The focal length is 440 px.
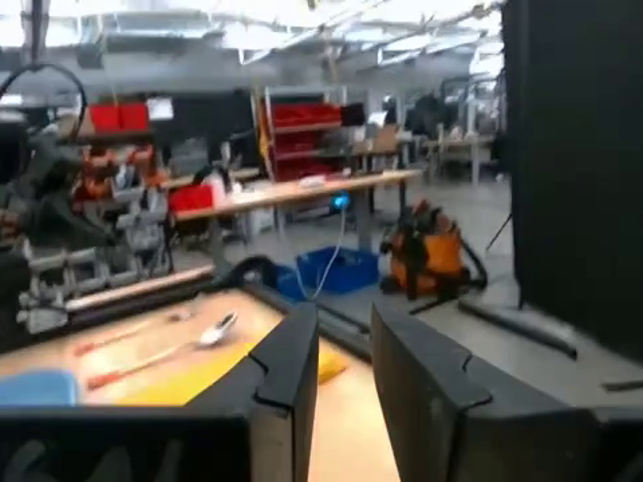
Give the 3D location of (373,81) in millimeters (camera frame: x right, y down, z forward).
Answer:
(617, -1940, 5290)

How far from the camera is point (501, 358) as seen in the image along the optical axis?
2.053 metres

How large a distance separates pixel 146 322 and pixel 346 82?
16.542 feet

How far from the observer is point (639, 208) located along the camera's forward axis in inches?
68.27

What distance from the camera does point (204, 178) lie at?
2.488 meters

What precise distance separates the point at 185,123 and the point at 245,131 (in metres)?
0.665

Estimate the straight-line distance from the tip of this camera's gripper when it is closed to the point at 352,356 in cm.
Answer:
41.6

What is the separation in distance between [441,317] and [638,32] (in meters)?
1.572

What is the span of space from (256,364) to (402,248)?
9.113ft

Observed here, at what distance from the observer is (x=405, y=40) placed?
528.0 centimetres

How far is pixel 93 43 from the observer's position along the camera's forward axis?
4.412 meters

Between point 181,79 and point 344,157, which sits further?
point 181,79

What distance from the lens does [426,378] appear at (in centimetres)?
6.9

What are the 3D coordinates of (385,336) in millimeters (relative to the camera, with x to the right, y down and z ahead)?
(13, 20, 90)

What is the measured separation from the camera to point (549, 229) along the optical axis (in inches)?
88.01

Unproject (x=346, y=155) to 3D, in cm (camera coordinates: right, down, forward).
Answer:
(22.5, -79.3, 406.6)

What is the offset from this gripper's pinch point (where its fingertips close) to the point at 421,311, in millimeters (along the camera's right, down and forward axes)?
(587, 401, 2513)

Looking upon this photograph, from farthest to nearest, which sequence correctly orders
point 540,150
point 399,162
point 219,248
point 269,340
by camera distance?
1. point 399,162
2. point 219,248
3. point 540,150
4. point 269,340

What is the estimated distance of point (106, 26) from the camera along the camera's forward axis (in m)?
4.347

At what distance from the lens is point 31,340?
0.617 metres

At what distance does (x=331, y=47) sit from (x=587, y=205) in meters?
3.983

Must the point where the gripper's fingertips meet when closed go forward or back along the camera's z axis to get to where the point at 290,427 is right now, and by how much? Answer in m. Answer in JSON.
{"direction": "back", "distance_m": 0.054}

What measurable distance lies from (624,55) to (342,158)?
103.03 inches

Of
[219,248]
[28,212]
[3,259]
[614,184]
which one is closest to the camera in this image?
[28,212]

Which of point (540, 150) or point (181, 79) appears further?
point (181, 79)

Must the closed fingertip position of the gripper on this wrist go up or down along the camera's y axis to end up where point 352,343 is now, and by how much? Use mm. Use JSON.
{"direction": "down", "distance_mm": 104}

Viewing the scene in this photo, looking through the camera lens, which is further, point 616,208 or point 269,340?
point 616,208
